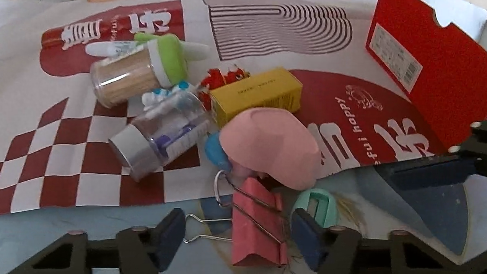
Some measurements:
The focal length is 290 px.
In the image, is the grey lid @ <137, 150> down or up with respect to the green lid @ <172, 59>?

down

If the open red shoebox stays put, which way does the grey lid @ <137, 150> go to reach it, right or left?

right

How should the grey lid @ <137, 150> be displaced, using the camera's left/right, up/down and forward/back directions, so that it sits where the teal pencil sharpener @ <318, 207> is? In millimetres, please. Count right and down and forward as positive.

(+118, +37, -2)

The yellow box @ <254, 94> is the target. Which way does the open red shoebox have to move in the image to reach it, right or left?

left

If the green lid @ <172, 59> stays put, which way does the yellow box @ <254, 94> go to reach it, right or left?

left

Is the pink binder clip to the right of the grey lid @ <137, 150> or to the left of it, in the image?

right

